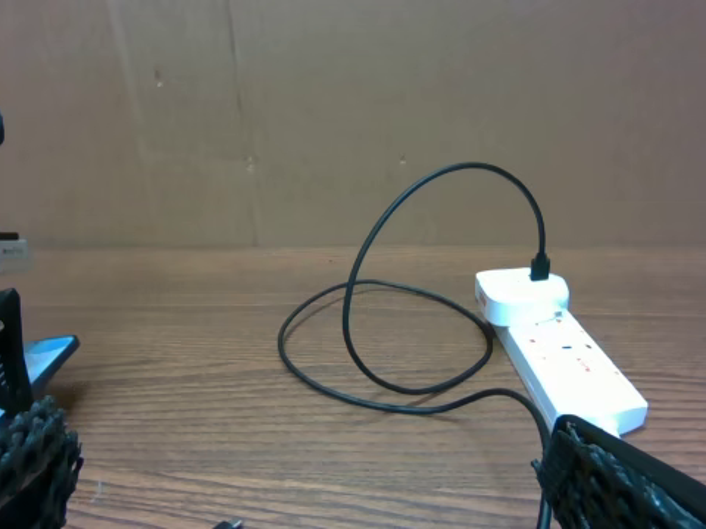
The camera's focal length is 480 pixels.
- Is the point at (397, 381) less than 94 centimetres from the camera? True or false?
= True
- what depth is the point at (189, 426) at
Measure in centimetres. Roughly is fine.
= 35
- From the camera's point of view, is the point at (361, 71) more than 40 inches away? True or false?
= False
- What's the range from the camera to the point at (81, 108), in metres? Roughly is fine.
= 0.58
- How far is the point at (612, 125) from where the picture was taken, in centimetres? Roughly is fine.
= 55
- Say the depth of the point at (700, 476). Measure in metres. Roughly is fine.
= 0.30
